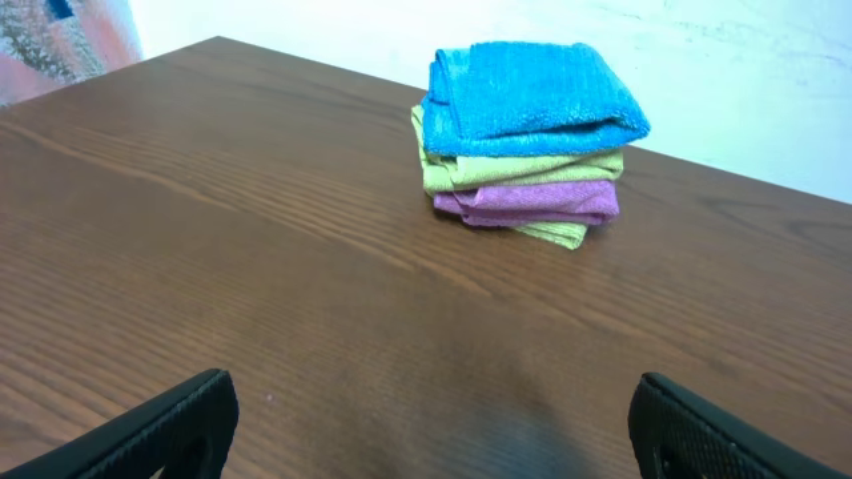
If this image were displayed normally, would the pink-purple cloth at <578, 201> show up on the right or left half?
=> Right
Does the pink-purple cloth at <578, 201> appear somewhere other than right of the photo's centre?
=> No
